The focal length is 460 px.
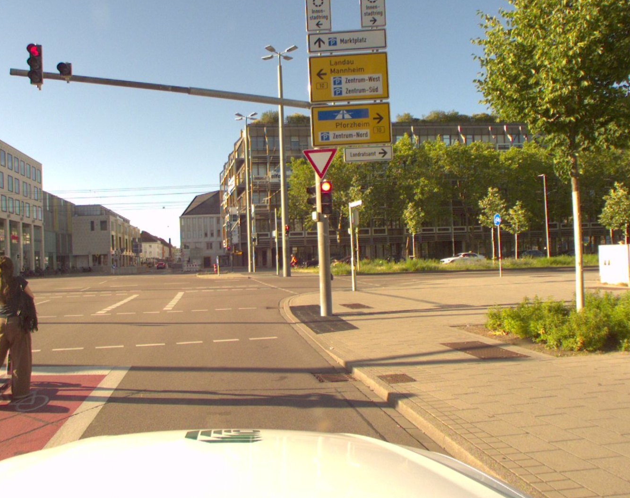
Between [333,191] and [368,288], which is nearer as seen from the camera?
[368,288]

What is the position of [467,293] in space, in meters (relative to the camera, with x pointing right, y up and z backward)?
(4.70, -1.44, -16.38)

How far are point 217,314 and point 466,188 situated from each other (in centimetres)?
5709

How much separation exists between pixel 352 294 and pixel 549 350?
10.0m

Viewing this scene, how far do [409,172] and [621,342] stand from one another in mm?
56100

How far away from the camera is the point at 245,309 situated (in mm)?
13063

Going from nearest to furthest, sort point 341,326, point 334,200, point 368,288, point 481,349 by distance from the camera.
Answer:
point 481,349
point 341,326
point 368,288
point 334,200

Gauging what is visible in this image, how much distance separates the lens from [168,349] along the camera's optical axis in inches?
285

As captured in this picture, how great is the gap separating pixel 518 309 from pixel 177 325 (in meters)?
6.44

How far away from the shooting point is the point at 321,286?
2242 cm

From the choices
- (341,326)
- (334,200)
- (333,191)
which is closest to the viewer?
(341,326)

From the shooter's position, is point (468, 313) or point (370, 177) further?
point (370, 177)

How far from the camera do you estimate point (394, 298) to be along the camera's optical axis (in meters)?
15.1

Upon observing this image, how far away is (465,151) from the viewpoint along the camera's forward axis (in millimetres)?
64962

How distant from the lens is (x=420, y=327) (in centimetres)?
926

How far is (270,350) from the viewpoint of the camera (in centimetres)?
741

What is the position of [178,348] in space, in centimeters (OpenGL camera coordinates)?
(-231, -165, -734)

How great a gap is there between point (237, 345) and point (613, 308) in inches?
218

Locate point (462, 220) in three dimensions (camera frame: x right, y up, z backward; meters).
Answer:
(21.26, 4.20, -76.42)

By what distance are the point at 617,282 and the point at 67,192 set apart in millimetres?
31117

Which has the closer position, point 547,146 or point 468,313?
point 547,146

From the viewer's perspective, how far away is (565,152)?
8409mm

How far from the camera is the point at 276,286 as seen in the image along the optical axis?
73.2ft
